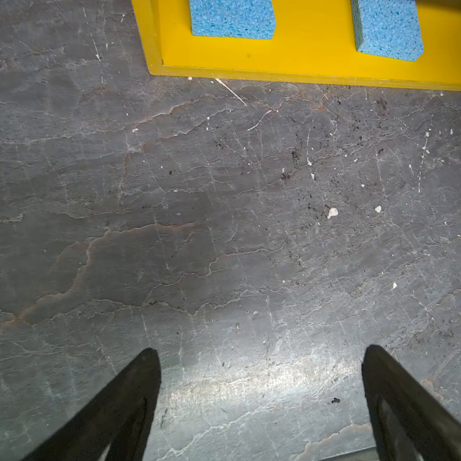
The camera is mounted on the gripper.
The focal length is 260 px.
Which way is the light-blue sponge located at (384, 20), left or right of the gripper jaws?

right

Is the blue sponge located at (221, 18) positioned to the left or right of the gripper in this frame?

left

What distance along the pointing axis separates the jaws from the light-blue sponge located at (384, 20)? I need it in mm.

272 mm

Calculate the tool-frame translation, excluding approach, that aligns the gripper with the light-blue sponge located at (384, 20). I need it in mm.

right 130 mm, up 143 mm

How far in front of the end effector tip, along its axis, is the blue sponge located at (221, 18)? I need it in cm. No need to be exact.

21 cm

